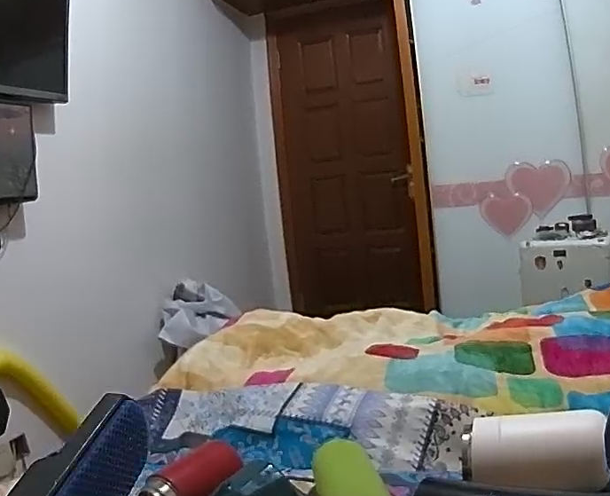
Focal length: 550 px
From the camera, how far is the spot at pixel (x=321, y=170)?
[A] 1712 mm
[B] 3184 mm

[B] 3184 mm

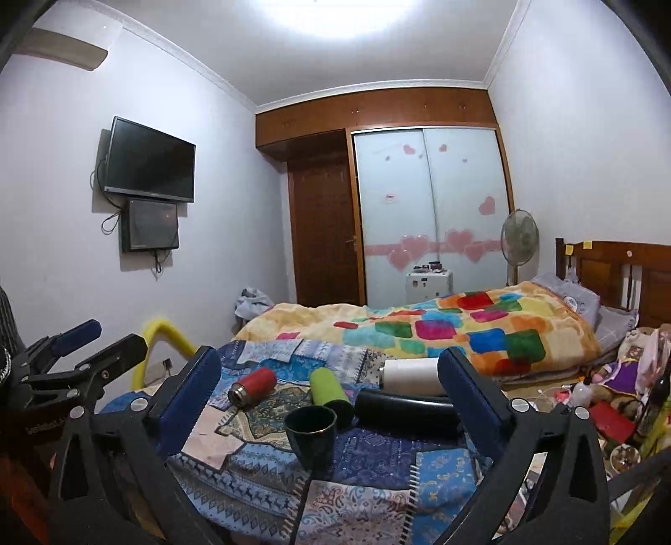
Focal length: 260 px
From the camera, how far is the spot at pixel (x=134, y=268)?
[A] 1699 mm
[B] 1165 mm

[B] 1165 mm

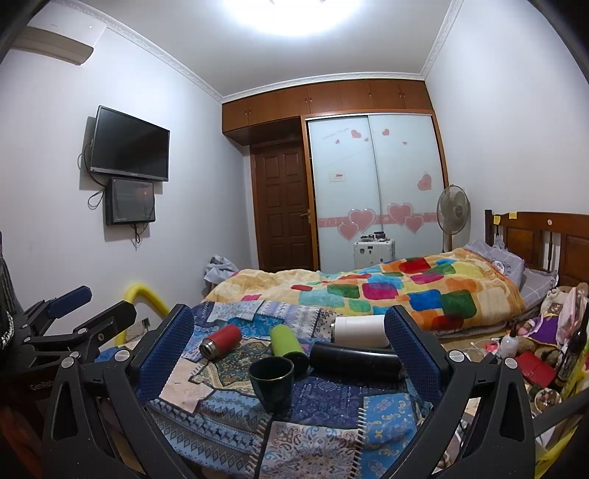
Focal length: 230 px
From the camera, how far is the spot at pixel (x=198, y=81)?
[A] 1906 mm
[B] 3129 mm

[A] 1906 mm

